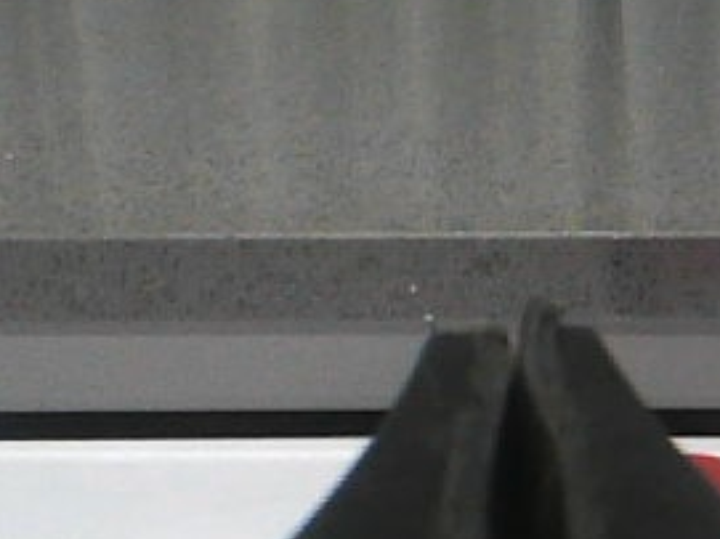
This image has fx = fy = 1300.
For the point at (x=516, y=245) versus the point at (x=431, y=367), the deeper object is the point at (x=516, y=245).
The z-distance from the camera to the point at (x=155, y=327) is 59.5 cm.
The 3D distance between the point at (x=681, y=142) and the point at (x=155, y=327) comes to 27.8 cm.
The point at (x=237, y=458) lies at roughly 59.7 cm from the camera.
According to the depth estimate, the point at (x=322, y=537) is 8.6 cm from the camera.
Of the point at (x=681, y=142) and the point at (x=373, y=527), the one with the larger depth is the point at (x=681, y=142).
